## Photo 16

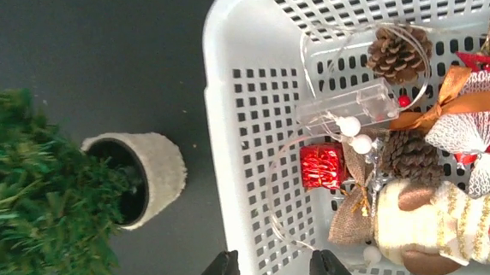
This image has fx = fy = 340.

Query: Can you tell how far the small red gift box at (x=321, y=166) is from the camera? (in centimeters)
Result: 27.0
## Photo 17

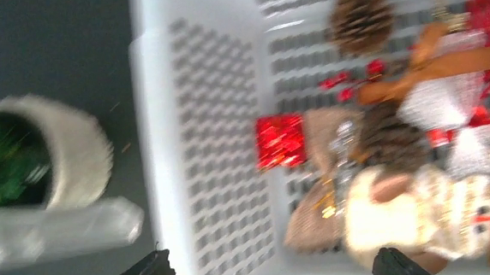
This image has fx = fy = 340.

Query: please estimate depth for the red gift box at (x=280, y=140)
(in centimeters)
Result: 22.7
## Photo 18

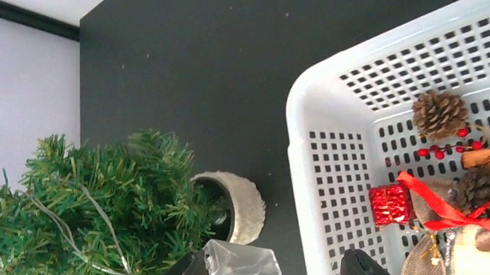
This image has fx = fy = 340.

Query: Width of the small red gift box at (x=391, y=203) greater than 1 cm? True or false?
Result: true
